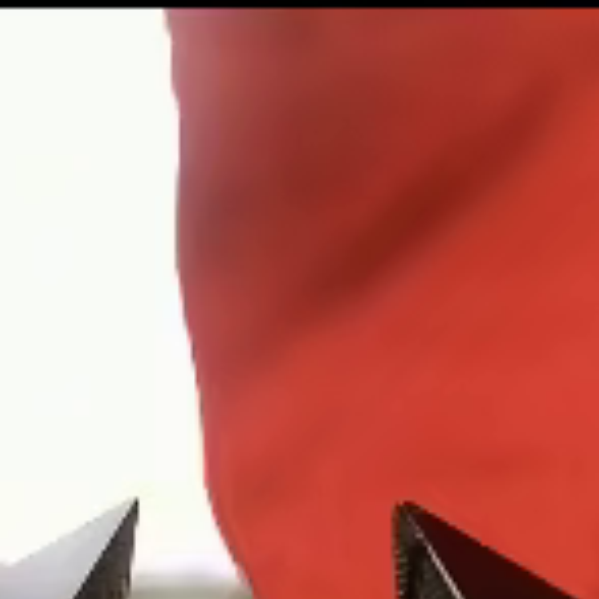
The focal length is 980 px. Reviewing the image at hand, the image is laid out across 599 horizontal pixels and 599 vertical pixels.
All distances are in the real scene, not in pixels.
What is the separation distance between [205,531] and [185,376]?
0.213 ft

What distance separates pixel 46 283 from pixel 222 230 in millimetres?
45

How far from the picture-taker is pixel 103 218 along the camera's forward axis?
0.760ft

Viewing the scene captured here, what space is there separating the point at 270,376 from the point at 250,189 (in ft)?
0.20

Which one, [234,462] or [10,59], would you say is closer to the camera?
[10,59]

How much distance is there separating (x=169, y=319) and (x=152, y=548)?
88 millimetres

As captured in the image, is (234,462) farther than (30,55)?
Yes

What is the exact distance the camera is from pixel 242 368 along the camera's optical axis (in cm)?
26.9

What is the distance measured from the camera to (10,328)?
0.24 meters

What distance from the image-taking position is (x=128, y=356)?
0.26m

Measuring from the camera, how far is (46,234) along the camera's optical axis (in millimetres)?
229

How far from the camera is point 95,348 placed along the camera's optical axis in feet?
0.83

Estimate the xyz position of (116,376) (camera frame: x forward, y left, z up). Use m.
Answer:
(0.260, 0.049, -0.021)

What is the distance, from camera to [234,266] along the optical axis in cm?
24.8

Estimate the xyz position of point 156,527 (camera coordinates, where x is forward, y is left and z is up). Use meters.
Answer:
(0.299, 0.044, -0.071)

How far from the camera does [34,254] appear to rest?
0.23m

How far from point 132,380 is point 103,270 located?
0.122ft

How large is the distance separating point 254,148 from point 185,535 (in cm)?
13.7

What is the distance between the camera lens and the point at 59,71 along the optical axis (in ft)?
0.68

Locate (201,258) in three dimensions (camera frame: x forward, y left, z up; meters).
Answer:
(0.245, 0.024, 0.010)

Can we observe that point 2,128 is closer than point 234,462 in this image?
Yes
